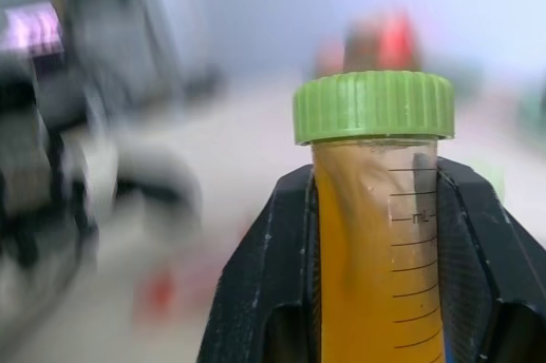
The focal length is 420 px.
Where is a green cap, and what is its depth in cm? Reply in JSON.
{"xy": [372, 102], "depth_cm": 7.8}
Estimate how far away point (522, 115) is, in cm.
51.5
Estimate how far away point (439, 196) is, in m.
0.09
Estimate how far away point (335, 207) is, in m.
0.08
